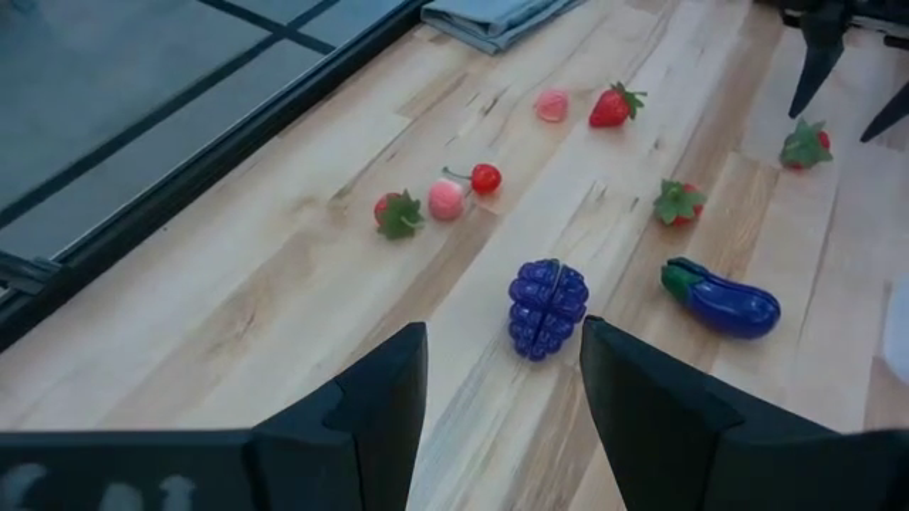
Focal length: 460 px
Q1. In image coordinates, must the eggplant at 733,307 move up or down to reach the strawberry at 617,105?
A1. Up.

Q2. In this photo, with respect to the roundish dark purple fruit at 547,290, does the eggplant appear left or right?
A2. Right.

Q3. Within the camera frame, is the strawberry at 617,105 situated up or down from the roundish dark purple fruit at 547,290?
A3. Up.

